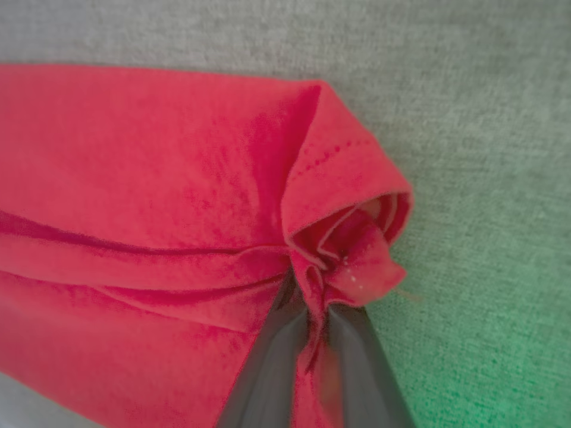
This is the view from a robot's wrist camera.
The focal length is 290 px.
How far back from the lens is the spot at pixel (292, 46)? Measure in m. 0.078 m
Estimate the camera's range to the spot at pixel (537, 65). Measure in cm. 5.9 cm
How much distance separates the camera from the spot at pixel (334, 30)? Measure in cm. 7.3 cm
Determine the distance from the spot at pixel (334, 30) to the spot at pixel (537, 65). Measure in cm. 4.8 cm
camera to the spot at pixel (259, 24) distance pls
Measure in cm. 7.9 cm
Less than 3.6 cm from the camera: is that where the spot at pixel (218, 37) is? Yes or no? no
